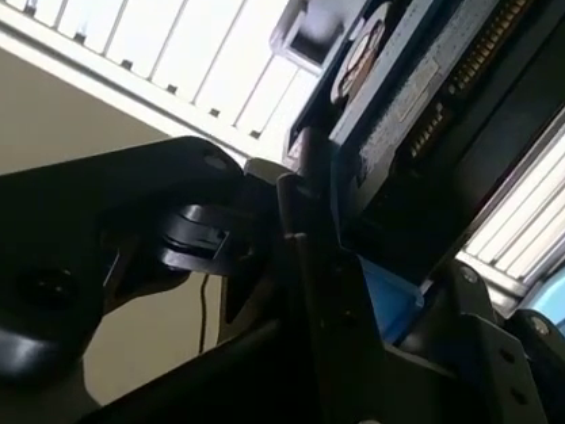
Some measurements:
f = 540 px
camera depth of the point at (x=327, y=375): 71 mm
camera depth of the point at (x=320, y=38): 428 mm
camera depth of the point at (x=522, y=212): 506 mm
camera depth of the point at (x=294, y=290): 88 mm
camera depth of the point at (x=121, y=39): 448 mm
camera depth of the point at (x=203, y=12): 432 mm
